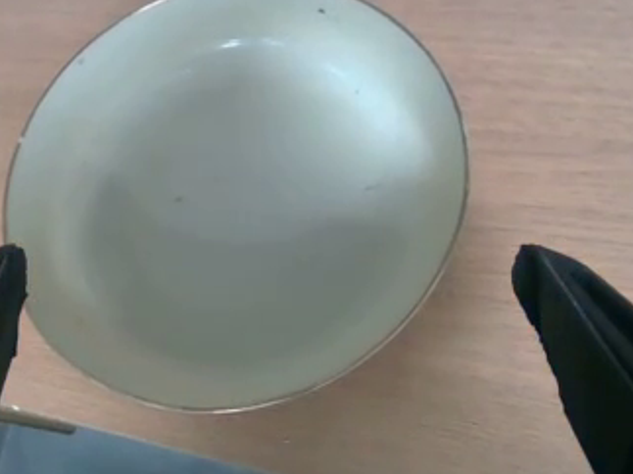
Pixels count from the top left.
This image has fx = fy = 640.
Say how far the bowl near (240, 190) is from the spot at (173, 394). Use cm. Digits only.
7.6
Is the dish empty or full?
Empty
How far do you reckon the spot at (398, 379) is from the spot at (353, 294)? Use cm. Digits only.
3.0
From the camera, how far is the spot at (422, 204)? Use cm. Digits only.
21.6
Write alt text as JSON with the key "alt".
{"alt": "A shallow, pale grey-green round bowl with a thin brown rim on a light wood-grain surface, between two dark gripper fingers."}
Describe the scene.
A round, pale grey-green dish with a thin brownish rim and a few small dark specks sits on a light wood-grain surface. Dark gripper fingers reach in from the left and right edges. At the bottom left, the end of a thin tan stick-like object shows near a blue-grey area beyond the edge of the wood surface.
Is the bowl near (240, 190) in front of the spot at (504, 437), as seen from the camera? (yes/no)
no
